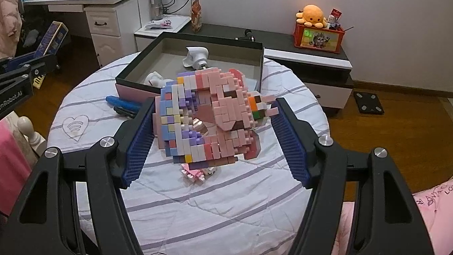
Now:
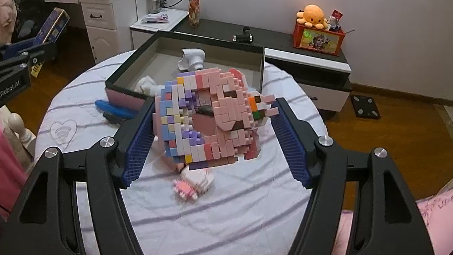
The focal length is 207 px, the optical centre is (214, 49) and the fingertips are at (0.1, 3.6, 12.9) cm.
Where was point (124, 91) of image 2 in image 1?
[134, 85]
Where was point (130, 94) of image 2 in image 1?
[140, 88]
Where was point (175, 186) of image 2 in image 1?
[183, 169]
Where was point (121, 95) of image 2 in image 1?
[131, 90]
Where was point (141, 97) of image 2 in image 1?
[149, 90]
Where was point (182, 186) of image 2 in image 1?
[189, 170]
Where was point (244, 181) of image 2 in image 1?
[248, 163]
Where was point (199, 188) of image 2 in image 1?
[206, 169]
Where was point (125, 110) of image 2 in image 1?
[134, 104]
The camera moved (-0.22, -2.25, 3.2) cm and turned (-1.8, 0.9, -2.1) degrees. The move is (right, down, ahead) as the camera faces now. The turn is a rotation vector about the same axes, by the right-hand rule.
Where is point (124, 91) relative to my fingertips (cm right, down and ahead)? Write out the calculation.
Same point in image 1: (134, 85)
Lens distortion: too large to triangulate
Estimated depth ≈ 33.0 cm
Right of the camera ≈ -15.5 cm
Down from the camera ≈ 7.2 cm
Offset = (right, down, depth) − fingertips = (-15.5, 7.2, 33.0) − (0.1, 3.6, 12.9) = (-15.6, 3.6, 20.1) cm
Between the fingers? no
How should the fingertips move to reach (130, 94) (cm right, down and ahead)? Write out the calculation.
Same point in image 1: (140, 88)
Lens distortion: too large to triangulate
Estimated depth ≈ 32.8 cm
Right of the camera ≈ -14.3 cm
Down from the camera ≈ 7.7 cm
Offset = (right, down, depth) − fingertips = (-14.3, 7.7, 32.8) − (0.1, 3.6, 12.9) = (-14.4, 4.1, 19.9) cm
Between the fingers? no
